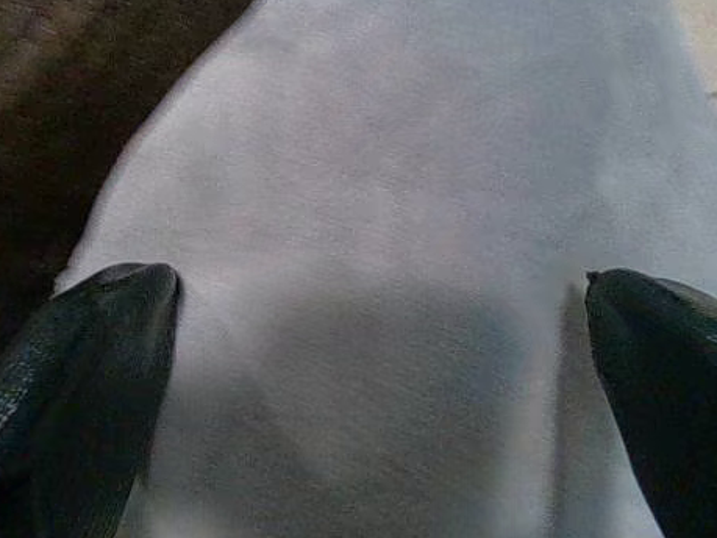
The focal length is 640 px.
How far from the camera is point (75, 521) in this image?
2.83 inches

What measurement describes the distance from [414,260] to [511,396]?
1.05 inches

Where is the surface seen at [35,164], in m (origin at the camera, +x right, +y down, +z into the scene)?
(-0.062, -0.020, 0.119)

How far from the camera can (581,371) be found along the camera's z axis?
0.105m

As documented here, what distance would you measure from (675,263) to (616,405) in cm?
4.7

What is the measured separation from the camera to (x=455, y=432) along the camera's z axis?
10.1 cm

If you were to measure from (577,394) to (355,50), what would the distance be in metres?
0.073

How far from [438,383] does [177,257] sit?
0.049 meters

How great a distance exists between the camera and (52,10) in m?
0.113

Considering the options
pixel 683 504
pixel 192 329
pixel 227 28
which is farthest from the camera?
pixel 227 28

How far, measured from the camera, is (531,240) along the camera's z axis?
112 mm

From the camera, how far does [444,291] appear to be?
0.107 metres

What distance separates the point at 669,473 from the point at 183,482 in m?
0.067

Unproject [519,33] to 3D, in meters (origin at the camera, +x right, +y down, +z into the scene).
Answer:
(0.031, -0.046, 0.123)

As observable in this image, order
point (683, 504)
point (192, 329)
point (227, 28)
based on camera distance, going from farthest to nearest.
1. point (227, 28)
2. point (192, 329)
3. point (683, 504)

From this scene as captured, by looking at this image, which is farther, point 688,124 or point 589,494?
point 688,124

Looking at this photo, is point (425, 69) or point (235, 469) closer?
point (235, 469)

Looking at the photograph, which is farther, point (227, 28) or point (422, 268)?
point (227, 28)

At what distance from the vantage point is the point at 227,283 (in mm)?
109

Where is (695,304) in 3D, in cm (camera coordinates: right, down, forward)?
(4.3, 0.4, 8.4)

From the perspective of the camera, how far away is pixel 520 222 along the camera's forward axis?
112 millimetres

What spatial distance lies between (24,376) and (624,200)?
0.105 metres

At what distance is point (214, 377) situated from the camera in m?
0.100
